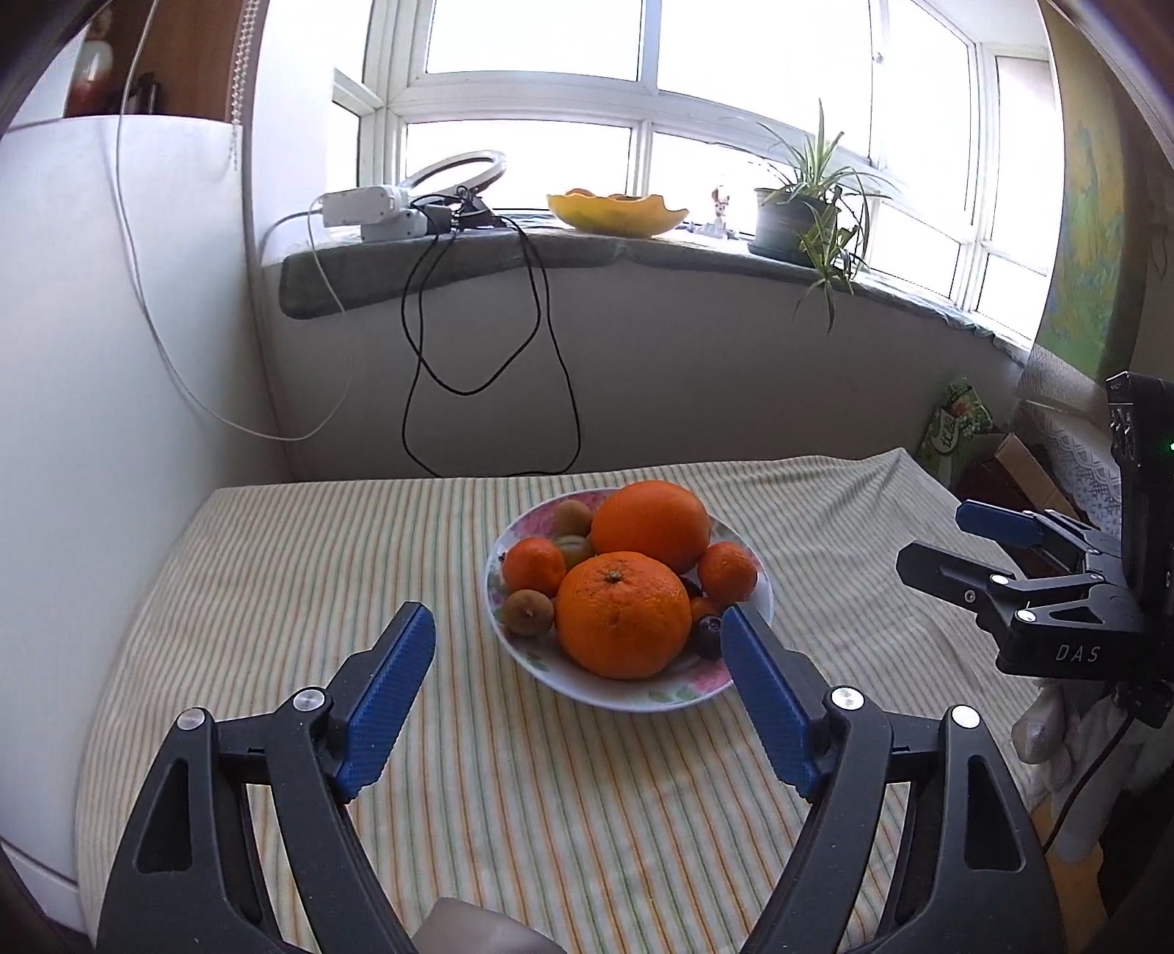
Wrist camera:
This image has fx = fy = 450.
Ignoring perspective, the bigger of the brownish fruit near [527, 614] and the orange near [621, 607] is the orange.
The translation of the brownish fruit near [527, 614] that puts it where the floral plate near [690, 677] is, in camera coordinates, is 3.4 in to the right, 1.5 in down and 0.0 in back.
